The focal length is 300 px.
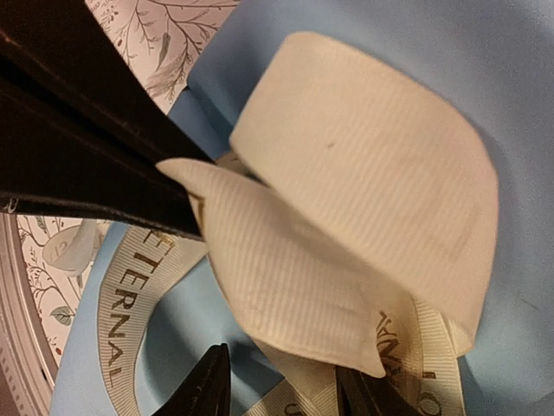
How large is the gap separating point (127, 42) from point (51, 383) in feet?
0.940

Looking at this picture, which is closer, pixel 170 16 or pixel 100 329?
pixel 100 329

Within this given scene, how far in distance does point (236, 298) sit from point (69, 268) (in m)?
0.184

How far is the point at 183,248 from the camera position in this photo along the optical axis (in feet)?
0.301

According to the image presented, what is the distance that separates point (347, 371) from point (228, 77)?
0.347 ft

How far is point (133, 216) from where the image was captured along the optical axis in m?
0.049

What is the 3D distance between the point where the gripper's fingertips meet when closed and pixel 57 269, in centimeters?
18.3

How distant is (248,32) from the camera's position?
93 millimetres

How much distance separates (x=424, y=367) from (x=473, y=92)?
80mm

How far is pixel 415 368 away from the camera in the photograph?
0.237ft

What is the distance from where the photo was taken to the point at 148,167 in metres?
0.051

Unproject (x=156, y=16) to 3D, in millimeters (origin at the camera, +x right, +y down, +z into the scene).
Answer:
(-97, -151, 187)

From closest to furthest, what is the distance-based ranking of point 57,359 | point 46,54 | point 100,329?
point 46,54 < point 100,329 < point 57,359

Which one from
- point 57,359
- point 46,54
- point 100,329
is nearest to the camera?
point 46,54

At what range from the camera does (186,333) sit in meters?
0.097

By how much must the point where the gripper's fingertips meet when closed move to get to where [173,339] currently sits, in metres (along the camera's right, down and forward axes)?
(-0.040, -0.003, 0.004)

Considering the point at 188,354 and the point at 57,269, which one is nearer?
the point at 188,354

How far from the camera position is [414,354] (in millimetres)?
73

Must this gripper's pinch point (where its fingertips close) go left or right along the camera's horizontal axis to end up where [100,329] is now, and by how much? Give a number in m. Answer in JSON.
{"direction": "left", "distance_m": 0.060}

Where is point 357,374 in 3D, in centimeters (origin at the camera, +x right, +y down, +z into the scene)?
(2.2, 4.7, 7.1)

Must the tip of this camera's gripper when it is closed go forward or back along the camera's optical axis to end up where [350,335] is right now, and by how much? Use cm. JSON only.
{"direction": "back", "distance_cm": 4.0}

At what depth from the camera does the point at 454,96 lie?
0.222 ft

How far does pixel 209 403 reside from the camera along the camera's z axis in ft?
0.226

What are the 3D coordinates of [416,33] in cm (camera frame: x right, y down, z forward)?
(4.1, -5.1, 7.0)

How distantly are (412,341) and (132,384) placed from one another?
0.101 m

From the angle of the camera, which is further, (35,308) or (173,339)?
(35,308)

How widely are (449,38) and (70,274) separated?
0.239 m
